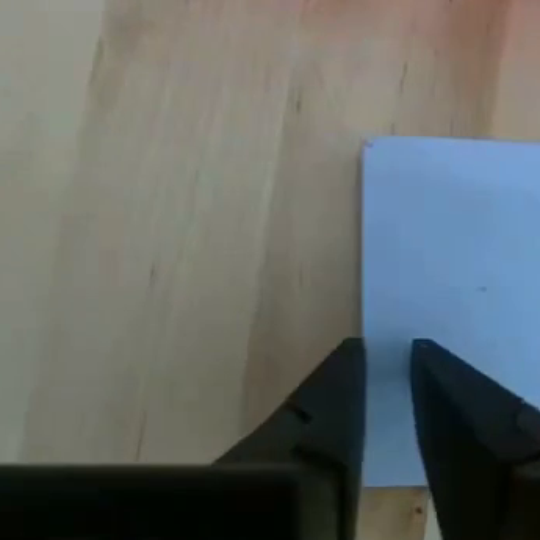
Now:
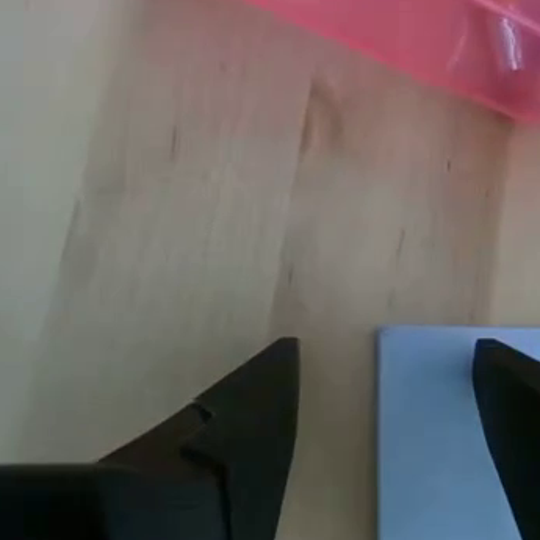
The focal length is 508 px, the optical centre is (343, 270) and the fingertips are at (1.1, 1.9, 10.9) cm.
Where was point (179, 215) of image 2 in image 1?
[193, 52]
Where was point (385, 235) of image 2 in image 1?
[388, 67]
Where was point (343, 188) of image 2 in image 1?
[347, 26]
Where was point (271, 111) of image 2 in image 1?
out of view
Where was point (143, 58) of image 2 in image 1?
out of view
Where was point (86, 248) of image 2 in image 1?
[111, 78]
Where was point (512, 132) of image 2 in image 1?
out of view
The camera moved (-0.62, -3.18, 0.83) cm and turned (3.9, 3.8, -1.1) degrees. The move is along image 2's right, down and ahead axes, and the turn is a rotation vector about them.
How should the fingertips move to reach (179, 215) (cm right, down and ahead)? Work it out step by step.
Same point in image 1: (193, 52)
Lens distortion: small
Corrected for the turn = (193, 52) rotated by (-3.9, -3.8, 1.1) degrees = (164, 85)
Parallax in y = 85 − 215 = -130 px
Pixels from centre = 85 − 270 = -185 px
Depth = (focal length × move down − pixels from centre × move ahead) ÷ parallax = (508 × (-3.18) − (-185) × 0.83) ÷ (-130) = (-1615.44 − (-153.55)) ÷ (-130) = -1461.89 ÷ (-130) = 11.2 cm
Right of the camera = (x − centre x) × depth ÷ focal length = (179 − 343) × 11.2 ÷ 508 = -3.6 cm
Down from the camera = (y − centre y) × depth ÷ focal length = (215 − 270) × 11.2 ÷ 508 = -1.2 cm
Offset = (right, down, depth) − fingertips = (-3.6, -1.2, 11.2) − (1.1, 1.9, 10.9) = (-4.7, -3.1, 0.3) cm
Between the fingers? no
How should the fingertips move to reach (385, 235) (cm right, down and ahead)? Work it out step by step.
Same point in image 1: (388, 67)
Lens distortion: small
Corrected for the turn = (388, 67) rotated by (-3.9, -3.8, 1.1) degrees = (357, 107)
Parallax in y = 107 − 235 = -128 px
Pixels from centre = 107 − 270 = -163 px
Depth = (focal length × move down − pixels from centre × move ahead) ÷ parallax = (508 × (-3.18) − (-163) × 0.83) ÷ (-128) = (-1615.44 − (-135.29)) ÷ (-128) = -1480.15 ÷ (-128) = 11.6 cm
Right of the camera = (x − centre x) × depth ÷ focal length = (385 − 343) × 11.6 ÷ 508 = 1.0 cm
Down from the camera = (y − centre y) × depth ÷ focal length = (235 − 270) × 11.6 ÷ 508 = -0.8 cm
Offset = (right, down, depth) − fingertips = (1.0, -0.8, 11.6) − (1.1, 1.9, 10.9) = (-0.1, -2.7, 0.7) cm
Between the fingers? no
